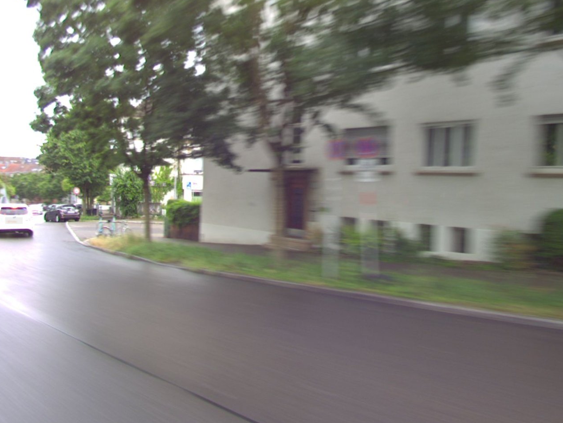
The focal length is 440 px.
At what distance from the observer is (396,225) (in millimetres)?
13019

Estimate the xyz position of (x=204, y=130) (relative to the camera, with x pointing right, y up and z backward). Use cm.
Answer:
(-206, 209, -1164)

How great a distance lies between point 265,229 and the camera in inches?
643

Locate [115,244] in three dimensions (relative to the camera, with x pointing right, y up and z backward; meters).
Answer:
(-5.86, -1.13, -15.30)

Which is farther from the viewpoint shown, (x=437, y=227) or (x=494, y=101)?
(x=437, y=227)

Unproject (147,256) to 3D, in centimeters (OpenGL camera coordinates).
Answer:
(-411, -134, -1341)

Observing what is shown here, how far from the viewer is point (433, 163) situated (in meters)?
13.5

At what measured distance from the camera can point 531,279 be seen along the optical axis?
904 centimetres

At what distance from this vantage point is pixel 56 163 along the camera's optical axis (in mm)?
37724

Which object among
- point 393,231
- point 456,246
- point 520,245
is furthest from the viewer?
point 393,231

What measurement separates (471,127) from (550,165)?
2.92 m

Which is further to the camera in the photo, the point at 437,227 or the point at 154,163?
the point at 154,163

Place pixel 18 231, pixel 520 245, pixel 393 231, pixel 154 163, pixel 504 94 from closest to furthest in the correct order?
pixel 520 245
pixel 504 94
pixel 393 231
pixel 154 163
pixel 18 231

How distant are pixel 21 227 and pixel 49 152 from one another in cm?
2487

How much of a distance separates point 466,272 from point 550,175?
3.01m

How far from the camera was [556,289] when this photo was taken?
25.8 ft

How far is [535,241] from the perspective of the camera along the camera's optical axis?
10857mm

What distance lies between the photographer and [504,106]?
11036mm

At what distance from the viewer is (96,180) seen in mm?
39694

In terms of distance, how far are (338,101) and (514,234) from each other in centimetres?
503

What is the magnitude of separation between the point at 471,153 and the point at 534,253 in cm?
282

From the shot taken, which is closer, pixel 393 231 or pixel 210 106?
pixel 210 106

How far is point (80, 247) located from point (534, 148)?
1566cm
